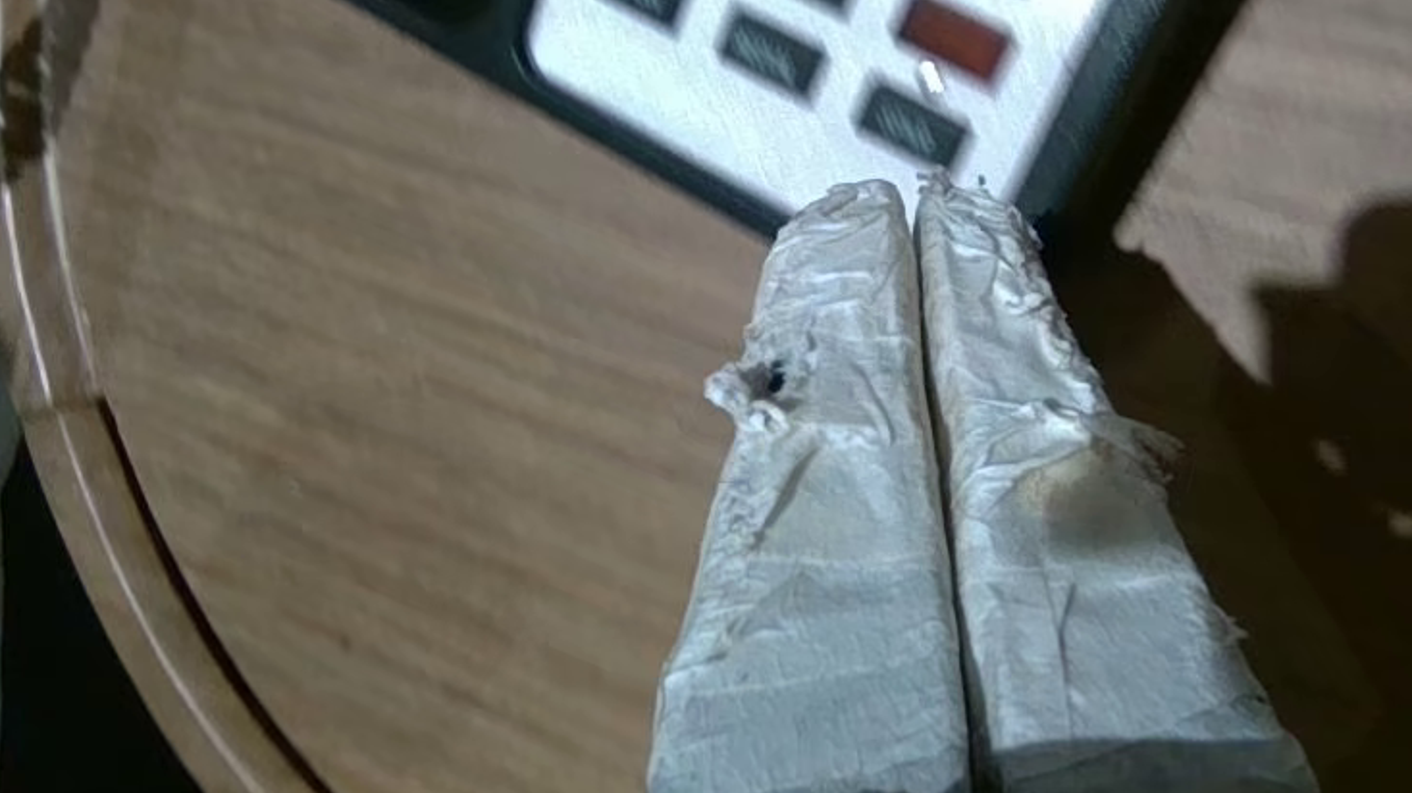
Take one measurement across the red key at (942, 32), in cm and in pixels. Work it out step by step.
Real span ≈ 1.3 cm
Edge pixels: (906, 14), (1001, 61)
Span in pixels = √((1001 − 906)² + (61 − 14)²) = 106 px
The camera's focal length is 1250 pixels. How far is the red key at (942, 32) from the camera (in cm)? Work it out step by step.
Distance from the camera = focal length × real span / span in pixels = 1250 × 1.3 / 106 = 15.3 cm
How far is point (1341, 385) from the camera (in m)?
0.171
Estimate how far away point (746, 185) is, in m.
0.166
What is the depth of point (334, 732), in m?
0.236
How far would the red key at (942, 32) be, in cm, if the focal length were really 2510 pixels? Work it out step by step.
Distance from the camera = focal length × real span / span in pixels = 2510 × 1.3 / 106 = 30.8 cm
